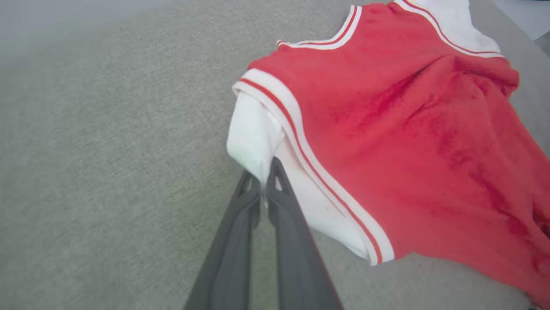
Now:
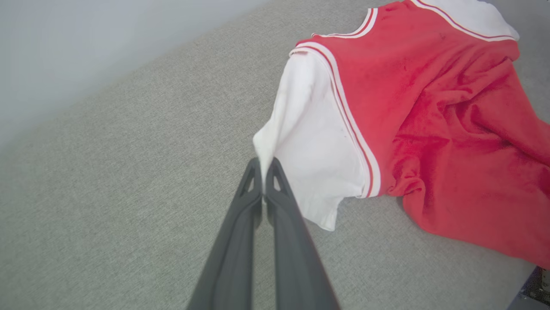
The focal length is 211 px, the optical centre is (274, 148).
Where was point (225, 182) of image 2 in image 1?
[129, 271]
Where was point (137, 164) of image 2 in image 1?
out of view
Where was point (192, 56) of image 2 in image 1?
[110, 46]
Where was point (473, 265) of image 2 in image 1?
out of view
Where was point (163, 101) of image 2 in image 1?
[48, 118]
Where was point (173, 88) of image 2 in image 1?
[69, 95]
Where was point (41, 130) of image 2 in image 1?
out of view
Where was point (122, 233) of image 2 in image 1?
out of view
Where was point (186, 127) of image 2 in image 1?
[77, 168]
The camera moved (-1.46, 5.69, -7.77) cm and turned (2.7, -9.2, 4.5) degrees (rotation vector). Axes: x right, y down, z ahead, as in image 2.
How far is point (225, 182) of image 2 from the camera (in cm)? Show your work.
Same point in image 1: (129, 271)
Lens distortion: small
Corrected for the turn = (129, 271) rotated by (-2.7, 9.2, -4.5) degrees = (180, 282)
Disparity in y = 282 - 182 = 100 px
Pixels from centre = 282 - 148 = 134 px
Depth = (focal length · move down - pixels from centre · move ahead) / disparity = (211 · 5.69 - 134 · (-7.77)) / 100 = (1200.59 - (-1041.18)) / 100 = 2241.77 / 100 = 22.4 cm
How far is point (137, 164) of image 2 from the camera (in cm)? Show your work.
Same point in image 1: out of view, so can't triangulate
Depth by eye ≈ 23.1 cm
